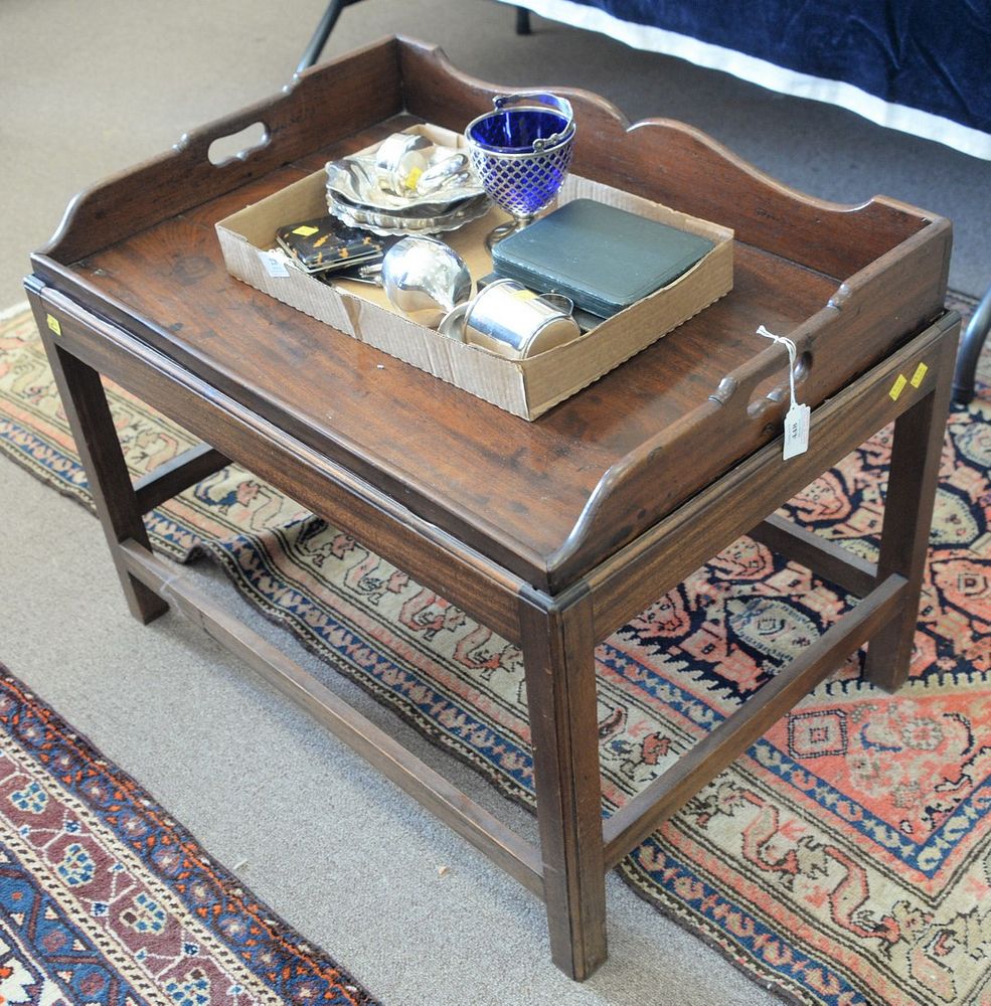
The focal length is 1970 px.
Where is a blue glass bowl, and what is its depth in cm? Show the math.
Position in the image: (522, 153)
Edges: (516, 225), (530, 96)
Size in pixels = sqrt((530 - 516)^2 + (225 - 96)^2) = 130 px
Real size: about 12.4 cm
Depth = focal length * real size / size in pixels = 1970 * 12.4 / 130 = 187.9 cm
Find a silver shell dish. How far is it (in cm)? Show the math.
Position in the image: (411, 207)
Edges: (327, 195), (488, 199)
Size in pixels = sqrt((488 - 327)^2 + (199 - 195)^2) = 161 px
Real size: about 16.2 cm
Depth = focal length * real size / size in pixels = 1970 * 16.2 / 161 = 198.2 cm
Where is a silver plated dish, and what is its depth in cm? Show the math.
Position in the image: (408, 223)
Edges: (334, 215), (487, 211)
Size in pixels = sqrt((487 - 334)^2 + (215 - 211)^2) = 153 px
Real size: about 15.2 cm
Depth = focal length * real size / size in pixels = 1970 * 15.2 / 153 = 195.7 cm
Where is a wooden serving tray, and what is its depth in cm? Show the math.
Position in the image: (455, 433)
Edges: (39, 271), (913, 334)
Size in pixels = sqrt((913 - 39)^2 + (334 - 271)^2) = 876 px
Real size: about 79.8 cm
Depth = focal length * real size / size in pixels = 1970 * 79.8 / 876 = 179.5 cm
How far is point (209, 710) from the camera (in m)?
2.121
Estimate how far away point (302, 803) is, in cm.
200.7
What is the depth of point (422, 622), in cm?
220.1
